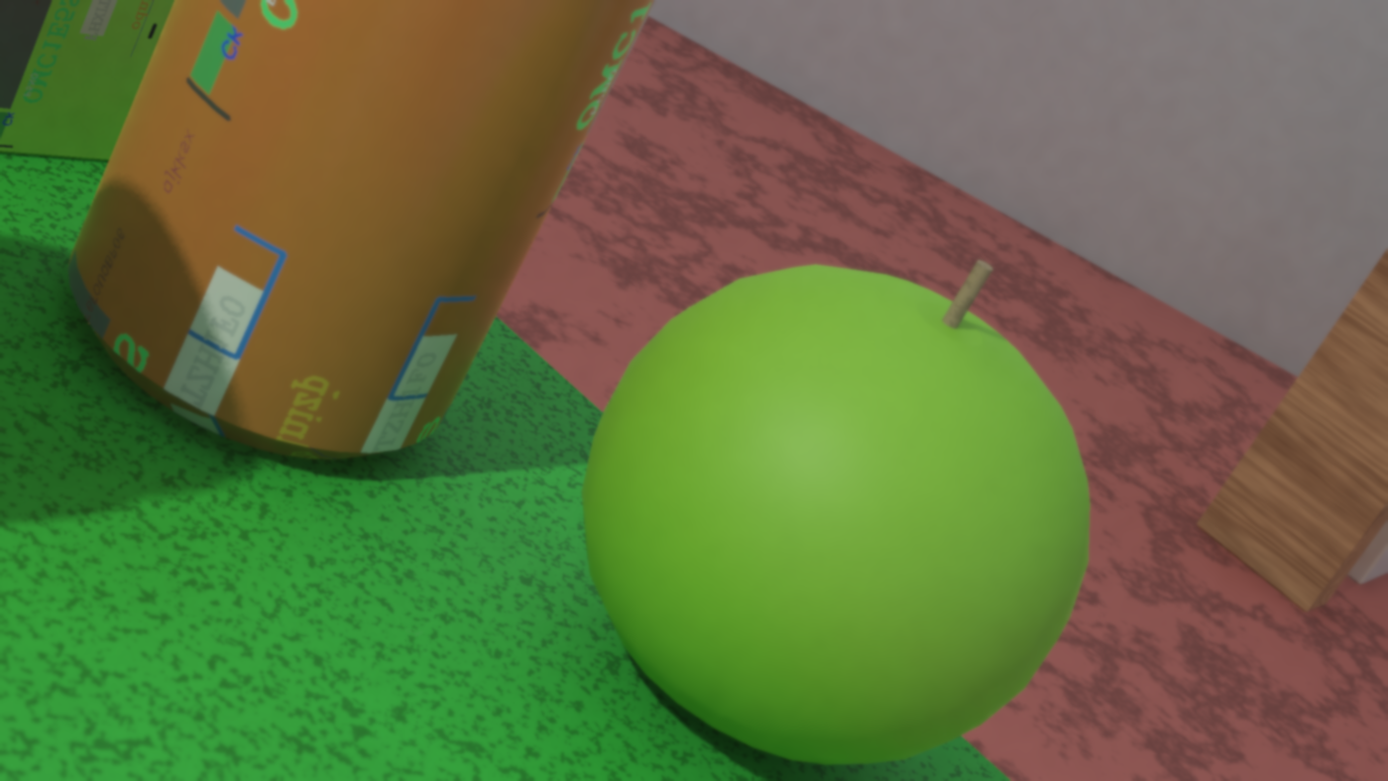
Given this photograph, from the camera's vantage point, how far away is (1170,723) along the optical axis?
2203 mm

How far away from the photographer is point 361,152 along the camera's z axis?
31.5 cm

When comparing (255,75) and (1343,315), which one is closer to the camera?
(255,75)

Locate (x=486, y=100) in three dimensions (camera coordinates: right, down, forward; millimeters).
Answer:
(-29, -40, 315)

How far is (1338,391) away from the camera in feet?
8.403

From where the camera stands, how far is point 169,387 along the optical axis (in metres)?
0.333

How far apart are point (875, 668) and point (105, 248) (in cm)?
13.1

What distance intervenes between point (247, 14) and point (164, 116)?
23 millimetres

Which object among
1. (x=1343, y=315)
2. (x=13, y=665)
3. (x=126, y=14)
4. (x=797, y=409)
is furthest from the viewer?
(x=1343, y=315)

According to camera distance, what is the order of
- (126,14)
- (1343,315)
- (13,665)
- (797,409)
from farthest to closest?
1. (1343,315)
2. (126,14)
3. (797,409)
4. (13,665)

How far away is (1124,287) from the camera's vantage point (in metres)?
3.357

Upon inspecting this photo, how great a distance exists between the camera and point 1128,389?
2.980 m

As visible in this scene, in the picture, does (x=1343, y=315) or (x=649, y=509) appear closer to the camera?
(x=649, y=509)

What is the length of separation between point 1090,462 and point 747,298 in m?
2.416

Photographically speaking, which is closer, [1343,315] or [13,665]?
[13,665]

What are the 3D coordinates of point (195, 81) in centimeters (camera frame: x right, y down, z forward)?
(-7.1, -4.4, 32.1)

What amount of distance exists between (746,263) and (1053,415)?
2391 millimetres

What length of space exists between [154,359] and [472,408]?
0.069 meters

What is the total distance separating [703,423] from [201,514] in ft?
0.243

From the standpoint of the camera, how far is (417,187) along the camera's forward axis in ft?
1.048

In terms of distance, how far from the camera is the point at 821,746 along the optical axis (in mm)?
317

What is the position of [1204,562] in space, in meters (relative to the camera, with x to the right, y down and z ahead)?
(0.586, 0.198, 2.594)

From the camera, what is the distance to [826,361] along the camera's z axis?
307mm
